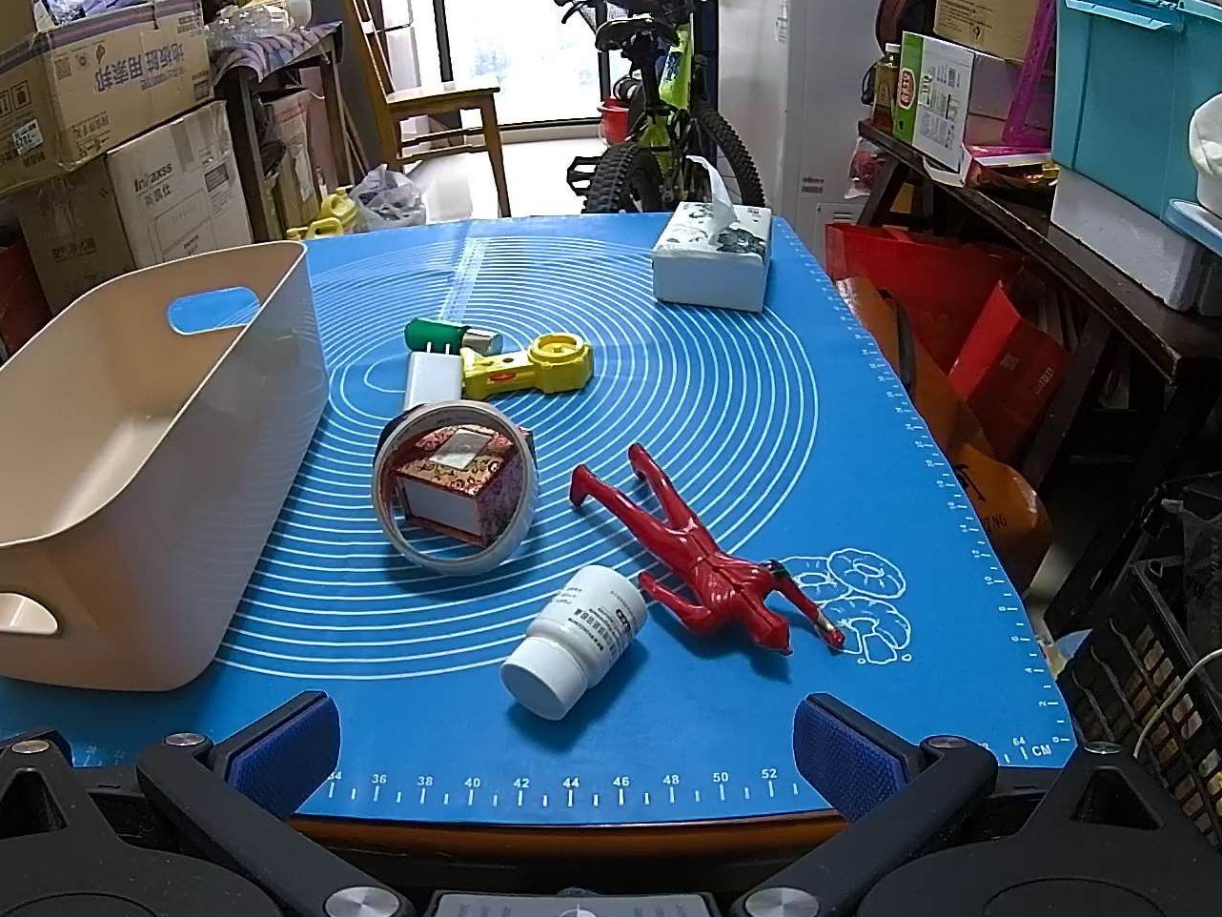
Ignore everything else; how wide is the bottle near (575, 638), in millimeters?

roughly 37 millimeters

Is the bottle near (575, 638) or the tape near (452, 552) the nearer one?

The nearer one is the bottle.

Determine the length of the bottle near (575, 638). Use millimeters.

I'd guess 68 millimeters.

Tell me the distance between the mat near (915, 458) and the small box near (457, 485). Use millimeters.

roughly 277 millimeters

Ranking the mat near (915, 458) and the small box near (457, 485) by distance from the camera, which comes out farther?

The mat sits farther back.

